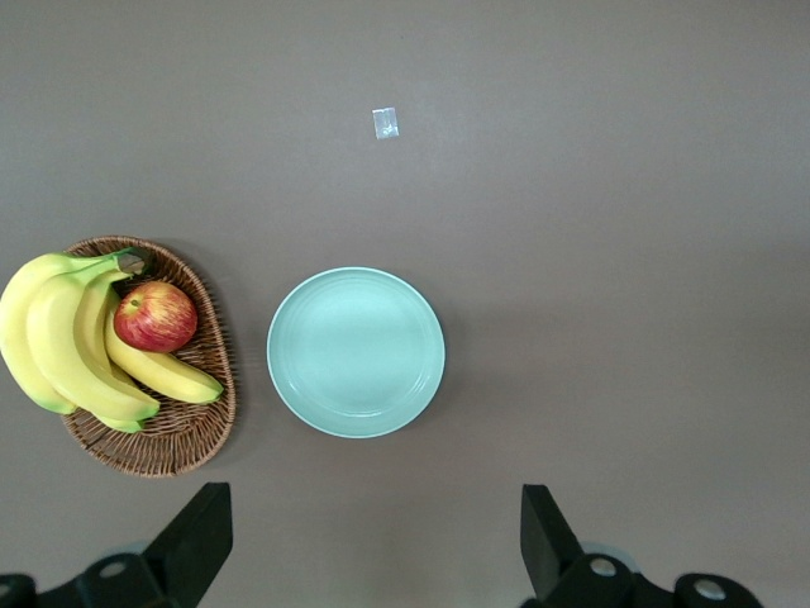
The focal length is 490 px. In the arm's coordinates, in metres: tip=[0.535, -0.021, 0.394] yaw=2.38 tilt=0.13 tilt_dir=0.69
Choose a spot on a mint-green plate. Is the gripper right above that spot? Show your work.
Mint-green plate: at (356, 342)
Going straight down, the gripper lands at: (404, 291)
Gap right in the image ≈ -0.057 m
Gap up in the image ≈ -0.060 m
Image right, in the arm's axes = (cos(yaw), sin(yaw)) = (cos(2.38), sin(2.38)) = (-0.724, 0.690)
Image up, in the arm's axes = (-sin(yaw), cos(yaw)) = (-0.690, -0.724)
Move = gap right × image right + gap up × image up = -0.057 × (-0.724, 0.690) + (-0.060) × (-0.690, -0.724) = (0.083, 0.004) m
Target = tip + move = (0.535, -0.021) + (0.083, 0.004) = (0.618, -0.017) m
Length of the move = √(0.083² + 0.004²) = 0.083 m
Lined up (within 0.02 m)? 0.083 ≥ 0.02, so no
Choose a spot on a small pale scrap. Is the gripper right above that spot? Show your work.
Small pale scrap: at (386, 127)
Going straight down, the gripper lands at: (404, 291)
Gap right in the image ≈ -0.016 m
Gap up in the image ≈ 0.174 m
Image right, in the arm's axes = (cos(yaw), sin(yaw)) = (cos(2.38), sin(2.38)) = (-0.724, 0.690)
Image up, in the arm's axes = (-sin(yaw), cos(yaw)) = (-0.690, -0.724)
Move = gap right × image right + gap up × image up = -0.016 × (-0.724, 0.690) + 0.174 × (-0.690, -0.724) = (-0.108, -0.137) m
Target = tip + move = (0.535, -0.021) + (-0.108, -0.137) = (0.427, -0.158) m
Length of the move = √((-0.108)² + (-0.137)²) = 0.174 m
Lined up (within 0.02 m)? 0.174 ≥ 0.02, so no
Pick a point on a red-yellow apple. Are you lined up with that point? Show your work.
Red-yellow apple: at (156, 317)
Going straight down, the gripper lands at: (404, 291)
Gap right in the image ≈ -0.249 m
Gap up in the image ≈ -0.011 m
Image right, in the arm's axes = (cos(yaw), sin(yaw)) = (cos(2.38), sin(2.38)) = (-0.724, 0.690)
Image up, in the arm's axes = (-sin(yaw), cos(yaw)) = (-0.690, -0.724)
Move = gap right × image right + gap up × image up = -0.249 × (-0.724, 0.690) + (-0.011) × (-0.690, -0.724) = (0.188, -0.164) m
Target = tip + move = (0.535, -0.021) + (0.188, -0.164) = (0.723, -0.185) m
Length of the move = √(0.188² + (-0.164)²) = 0.249 m
Lined up (within 0.02 m)? 0.249 ≥ 0.02, so no
